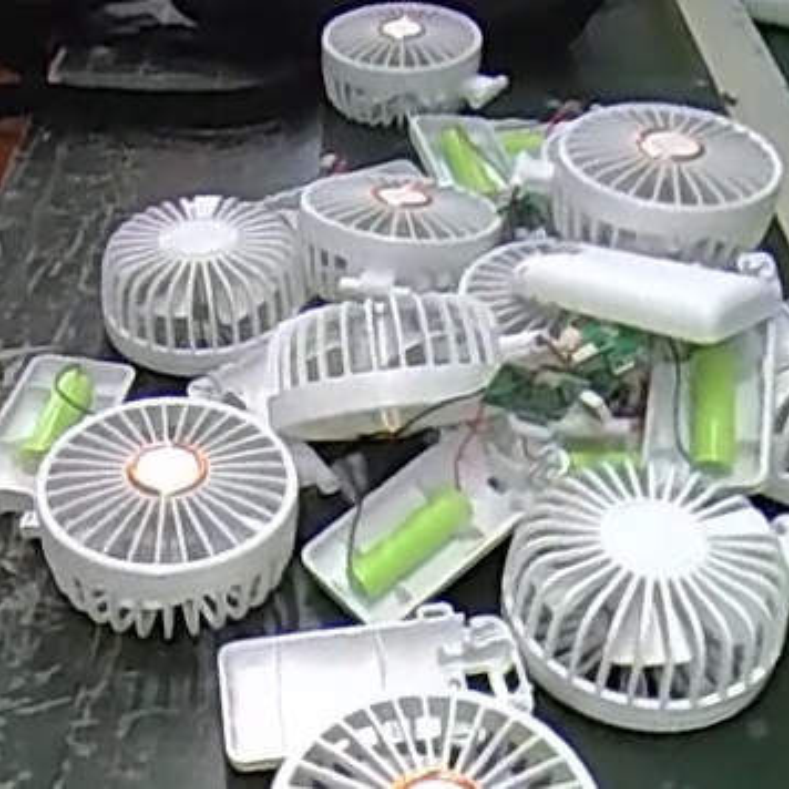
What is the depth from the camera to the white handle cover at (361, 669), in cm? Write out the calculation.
Opposite edges: (220, 711), (519, 655)
Physical size parallel to the image plane ≈ 9.6 cm
Size in the image = √((519 − 220)² + (711 − 655)²) = 304 px
Focal length ≈ 1250 px
Distance from the camera = focal length × physical size ÷ size in the image = 1250 × 9.6 ÷ 304 = 39.5 cm
